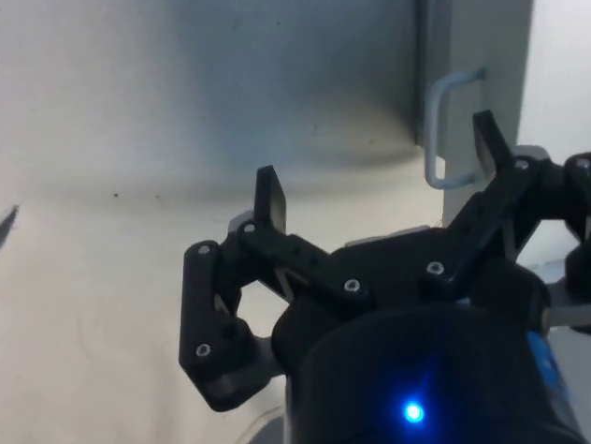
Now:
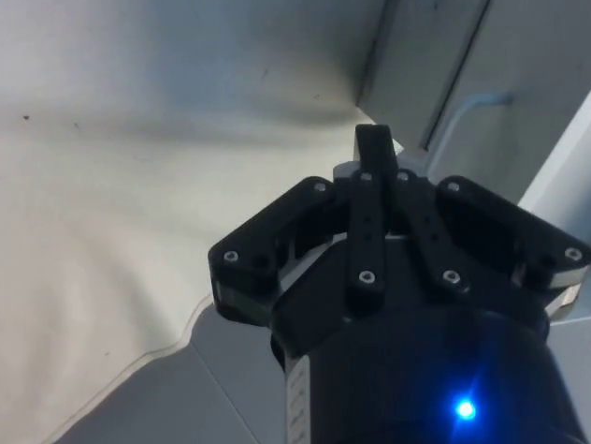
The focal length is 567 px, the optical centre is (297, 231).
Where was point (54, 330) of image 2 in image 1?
[171, 390]
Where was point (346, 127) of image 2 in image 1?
[409, 164]
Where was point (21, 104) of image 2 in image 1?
[110, 184]
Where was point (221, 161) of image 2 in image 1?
[292, 214]
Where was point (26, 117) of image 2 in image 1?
[116, 194]
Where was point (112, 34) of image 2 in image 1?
[173, 115]
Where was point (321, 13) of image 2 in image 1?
[355, 65]
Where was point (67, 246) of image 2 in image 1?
[169, 307]
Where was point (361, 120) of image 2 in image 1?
[420, 156]
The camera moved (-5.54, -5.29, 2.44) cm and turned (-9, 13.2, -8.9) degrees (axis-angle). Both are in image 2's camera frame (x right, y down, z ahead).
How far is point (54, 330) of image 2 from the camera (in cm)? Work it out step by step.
Same point in image 1: (171, 390)
Lens distortion: small
Without the rotation = (171, 390) rotated by (9, -13.2, 8.9) degrees = (12, 274)
Parallax in y = 274 − 330 = -56 px
Pixels from centre = 274 − 231 = 43 px
Depth = (focal length × move down − pixels from centre × move ahead) ÷ parallax = (567 × (-5.29) − 43 × 2.44) ÷ (-56) = (-2999.43 − 104.92) ÷ (-56) = -3104.35 ÷ (-56) = 55.4 cm
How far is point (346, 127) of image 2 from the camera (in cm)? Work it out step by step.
Same point in image 1: (409, 164)
Lens distortion: small
Without the rotation = (409, 164) rotated by (9, -13.2, 8.9) degrees = (295, 82)
Parallax in x = 295 − 346 = -51 px
Pixels from centre = 295 − 297 = -2 px
Depth = (focal length × move right − pixels from centre × move ahead) ÷ parallax = (567 × (-5.54) − (-2) × 2.44) ÷ (-51) = (-3141.18 − (-4.88)) ÷ (-51) = -3136.3 ÷ (-51) = 61.5 cm
